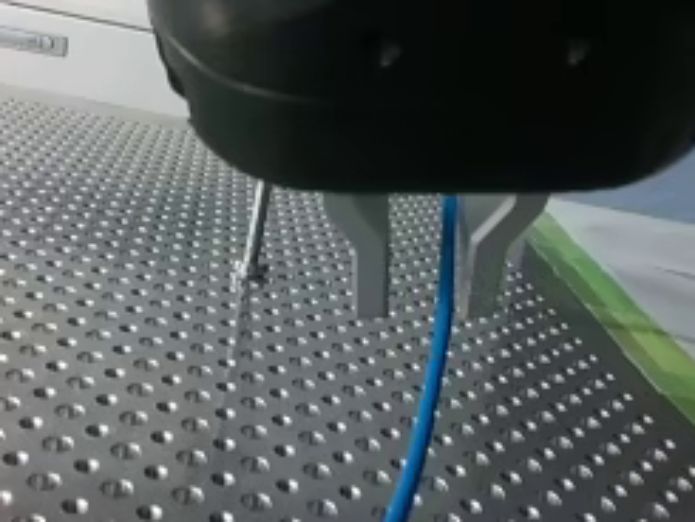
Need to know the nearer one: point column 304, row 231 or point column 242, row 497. Point column 242, row 497
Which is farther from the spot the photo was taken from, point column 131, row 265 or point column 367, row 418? Point column 131, row 265
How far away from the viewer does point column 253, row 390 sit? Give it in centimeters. 31.9 centimeters
